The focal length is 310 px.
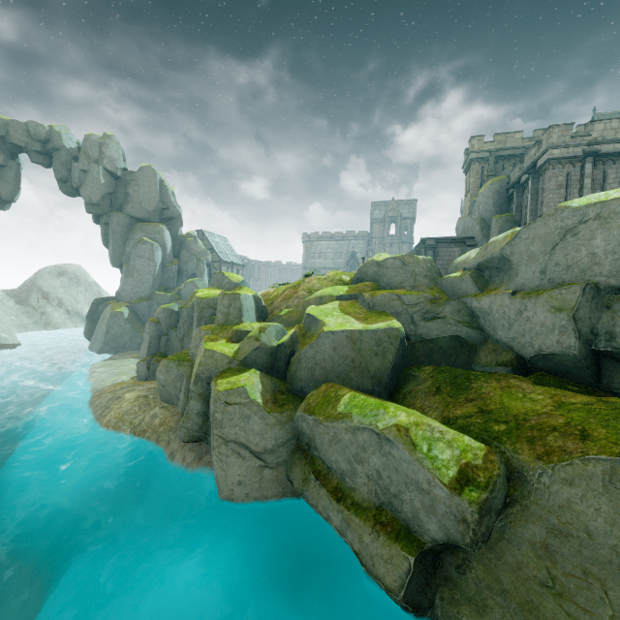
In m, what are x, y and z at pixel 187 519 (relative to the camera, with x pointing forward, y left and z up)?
(11.57, 4.57, -7.83)

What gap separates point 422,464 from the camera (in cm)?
708

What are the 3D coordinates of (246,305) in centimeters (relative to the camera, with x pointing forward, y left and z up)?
(1734, 355, 24)

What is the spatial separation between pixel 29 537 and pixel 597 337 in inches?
933

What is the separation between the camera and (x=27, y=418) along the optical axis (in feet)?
84.4

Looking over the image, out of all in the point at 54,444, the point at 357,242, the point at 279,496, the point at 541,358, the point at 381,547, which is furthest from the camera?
the point at 357,242

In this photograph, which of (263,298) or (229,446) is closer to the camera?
(229,446)

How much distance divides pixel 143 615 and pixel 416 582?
7.94 meters

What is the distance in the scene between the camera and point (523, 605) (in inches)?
250

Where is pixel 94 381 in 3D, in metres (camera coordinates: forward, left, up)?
(25.16, 17.49, -5.78)

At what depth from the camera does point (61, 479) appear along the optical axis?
50.8 feet

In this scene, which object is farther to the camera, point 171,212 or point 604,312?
point 171,212

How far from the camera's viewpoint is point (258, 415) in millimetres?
11391

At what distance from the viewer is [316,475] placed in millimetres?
9992

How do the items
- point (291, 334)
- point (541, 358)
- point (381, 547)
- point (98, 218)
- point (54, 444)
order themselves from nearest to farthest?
1. point (381, 547)
2. point (541, 358)
3. point (291, 334)
4. point (54, 444)
5. point (98, 218)

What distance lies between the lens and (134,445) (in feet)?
51.8

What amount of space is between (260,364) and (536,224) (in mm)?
12022

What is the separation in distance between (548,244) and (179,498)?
16.7 metres

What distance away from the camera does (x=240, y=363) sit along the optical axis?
13.4 m

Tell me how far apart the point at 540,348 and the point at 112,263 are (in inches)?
1913

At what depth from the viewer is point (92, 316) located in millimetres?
42375

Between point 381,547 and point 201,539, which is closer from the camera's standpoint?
point 381,547

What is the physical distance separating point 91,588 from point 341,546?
8199 millimetres
